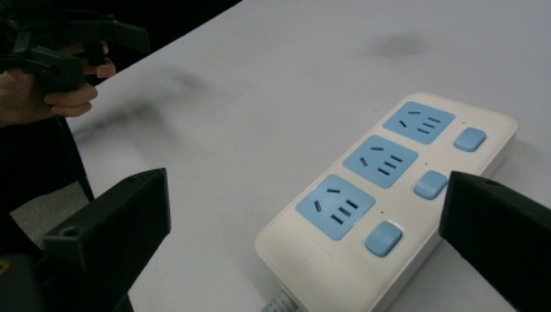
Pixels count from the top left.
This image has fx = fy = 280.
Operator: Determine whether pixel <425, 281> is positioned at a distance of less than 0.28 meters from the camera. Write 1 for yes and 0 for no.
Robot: 1
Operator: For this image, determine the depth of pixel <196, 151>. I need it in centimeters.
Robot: 28.9 centimeters.
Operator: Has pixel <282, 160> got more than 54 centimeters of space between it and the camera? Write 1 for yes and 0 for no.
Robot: 0
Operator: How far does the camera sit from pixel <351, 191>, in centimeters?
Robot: 16.3 centimeters.
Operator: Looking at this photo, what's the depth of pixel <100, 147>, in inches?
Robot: 14.2 inches.
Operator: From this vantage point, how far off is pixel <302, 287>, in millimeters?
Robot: 136 millimeters.
